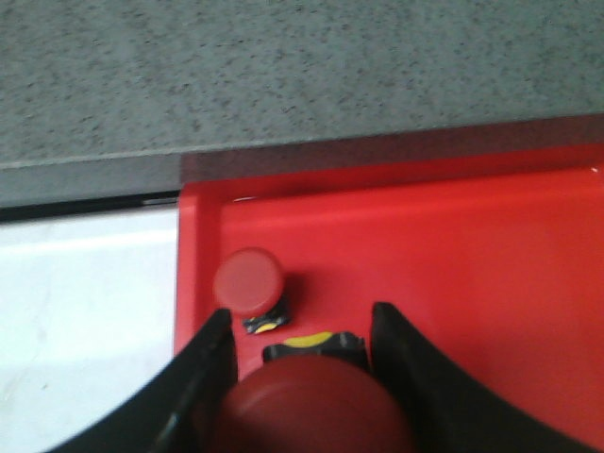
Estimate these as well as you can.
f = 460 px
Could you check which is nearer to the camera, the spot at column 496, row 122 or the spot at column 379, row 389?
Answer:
The spot at column 379, row 389.
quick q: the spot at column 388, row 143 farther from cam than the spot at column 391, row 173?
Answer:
No.
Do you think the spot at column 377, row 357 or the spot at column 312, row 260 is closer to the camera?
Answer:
The spot at column 377, row 357.
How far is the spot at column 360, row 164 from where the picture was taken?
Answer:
11.8 in.
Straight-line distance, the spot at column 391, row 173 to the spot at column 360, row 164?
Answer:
1.4 in.
